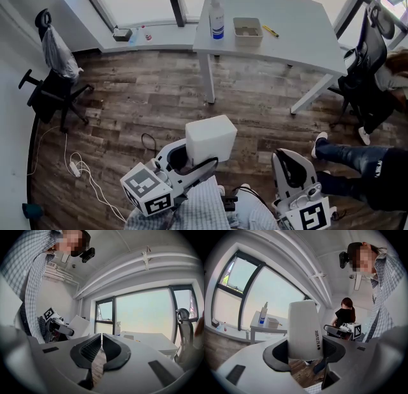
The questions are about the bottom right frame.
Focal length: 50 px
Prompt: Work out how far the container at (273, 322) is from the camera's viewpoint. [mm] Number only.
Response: 451

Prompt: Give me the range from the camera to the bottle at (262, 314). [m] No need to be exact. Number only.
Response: 0.37

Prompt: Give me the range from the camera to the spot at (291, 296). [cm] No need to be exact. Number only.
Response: 144

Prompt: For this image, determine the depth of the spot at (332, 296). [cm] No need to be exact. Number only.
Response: 292

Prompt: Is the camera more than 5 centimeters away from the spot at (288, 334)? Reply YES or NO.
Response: YES.

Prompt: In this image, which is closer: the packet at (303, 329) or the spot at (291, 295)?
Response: packet at (303, 329)

